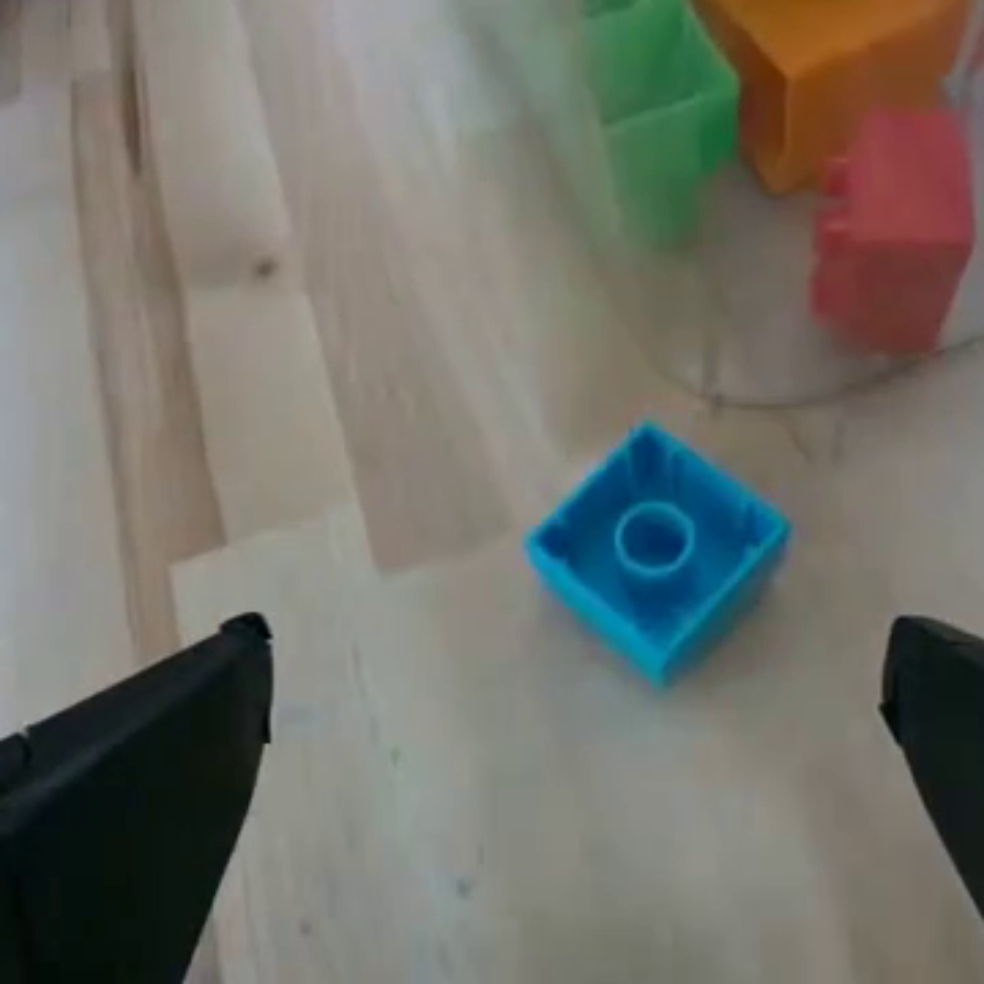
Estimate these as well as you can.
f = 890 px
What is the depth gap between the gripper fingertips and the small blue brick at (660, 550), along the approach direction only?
Roughly 47mm.
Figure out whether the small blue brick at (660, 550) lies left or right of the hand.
Right.
